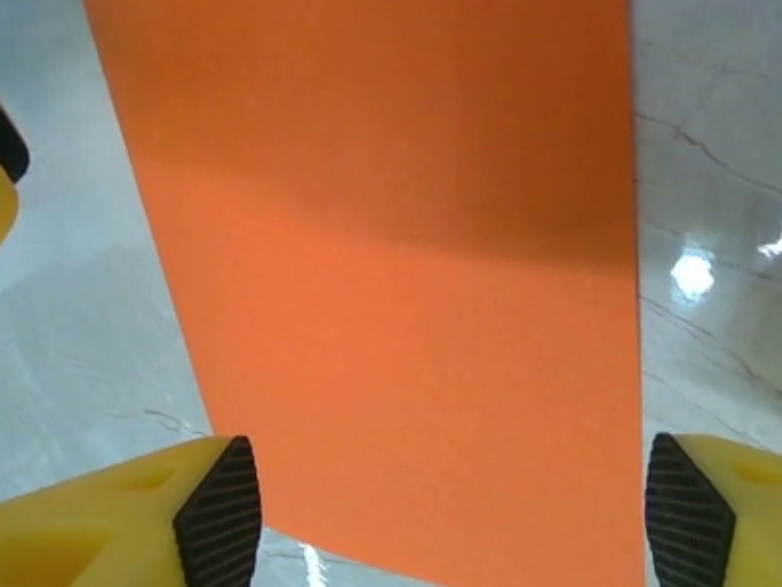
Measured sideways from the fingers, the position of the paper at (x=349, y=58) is 1.5 centimetres left.
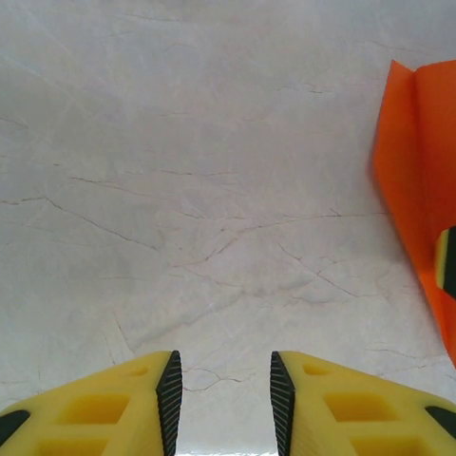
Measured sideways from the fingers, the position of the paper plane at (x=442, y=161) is 14.4 centimetres right.
